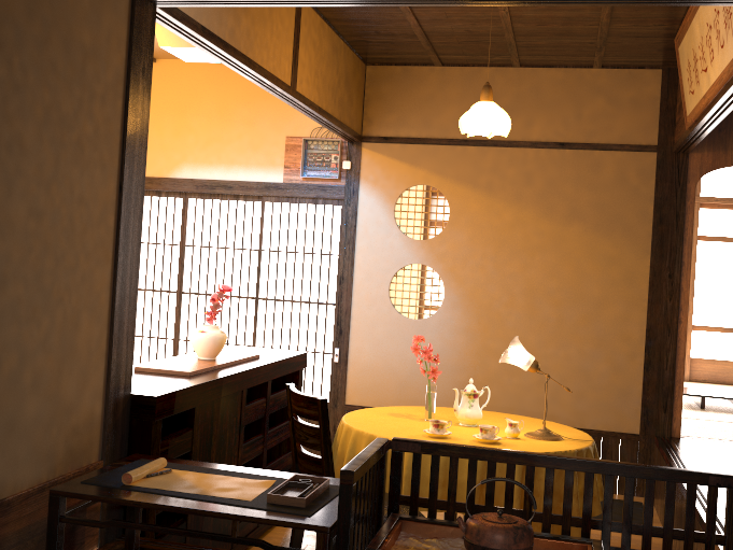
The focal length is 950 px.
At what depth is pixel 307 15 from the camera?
5.60 meters

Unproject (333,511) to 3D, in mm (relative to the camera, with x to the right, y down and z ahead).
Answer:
(-100, 704, 2856)

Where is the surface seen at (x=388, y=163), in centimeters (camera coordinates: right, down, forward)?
(16, -85, 723)

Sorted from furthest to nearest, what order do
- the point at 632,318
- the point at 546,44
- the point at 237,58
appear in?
1. the point at 632,318
2. the point at 546,44
3. the point at 237,58

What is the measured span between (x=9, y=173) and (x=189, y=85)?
5012mm

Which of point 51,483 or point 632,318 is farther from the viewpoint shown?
point 632,318

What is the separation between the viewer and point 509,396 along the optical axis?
7052 mm

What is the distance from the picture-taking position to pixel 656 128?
270 inches

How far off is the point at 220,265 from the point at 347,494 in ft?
23.4

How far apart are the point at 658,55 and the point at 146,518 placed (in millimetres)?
4677

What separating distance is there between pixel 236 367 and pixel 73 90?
1.96m

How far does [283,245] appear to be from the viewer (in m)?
9.37

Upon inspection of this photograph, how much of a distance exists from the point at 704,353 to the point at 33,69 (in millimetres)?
13597

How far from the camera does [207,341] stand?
4.69 metres

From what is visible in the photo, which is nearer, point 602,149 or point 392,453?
point 392,453

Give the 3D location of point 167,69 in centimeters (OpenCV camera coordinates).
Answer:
(-160, -166, 760)

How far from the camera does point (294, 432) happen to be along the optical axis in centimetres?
430

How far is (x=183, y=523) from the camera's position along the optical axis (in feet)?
13.0

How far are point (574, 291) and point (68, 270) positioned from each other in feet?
15.1

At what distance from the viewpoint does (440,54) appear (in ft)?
22.3

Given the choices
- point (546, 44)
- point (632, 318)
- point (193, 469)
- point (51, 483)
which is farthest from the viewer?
point (632, 318)

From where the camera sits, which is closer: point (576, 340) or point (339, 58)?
point (339, 58)

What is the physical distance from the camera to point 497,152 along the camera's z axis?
23.2ft
